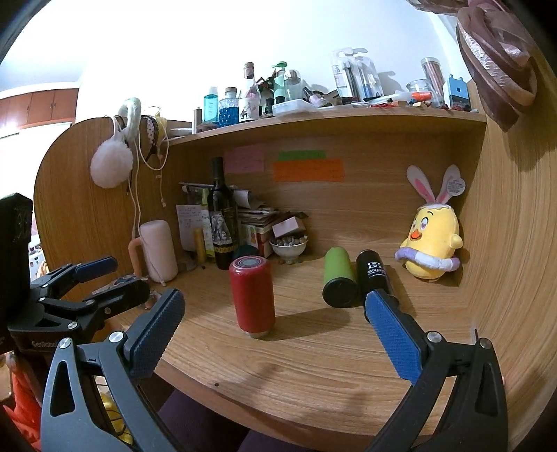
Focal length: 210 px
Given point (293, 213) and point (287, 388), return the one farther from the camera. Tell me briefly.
Of point (293, 213) and point (287, 388), the more distant from the viewpoint is point (293, 213).
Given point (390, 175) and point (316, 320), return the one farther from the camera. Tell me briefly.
Of point (390, 175) and point (316, 320), the more distant from the viewpoint is point (390, 175).
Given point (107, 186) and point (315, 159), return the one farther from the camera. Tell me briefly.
Of point (107, 186) and point (315, 159), the more distant from the viewpoint is point (315, 159).
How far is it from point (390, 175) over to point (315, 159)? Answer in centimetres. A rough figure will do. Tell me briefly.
The vector from point (390, 175) to point (315, 159) has a length of 21 cm.
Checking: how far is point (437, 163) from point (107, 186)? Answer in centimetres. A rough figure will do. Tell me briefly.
distance from point (437, 163) to point (107, 186) is roughly 83 cm
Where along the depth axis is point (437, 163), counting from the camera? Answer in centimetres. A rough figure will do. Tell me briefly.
In camera coordinates, point (437, 163) has a depth of 43 cm.
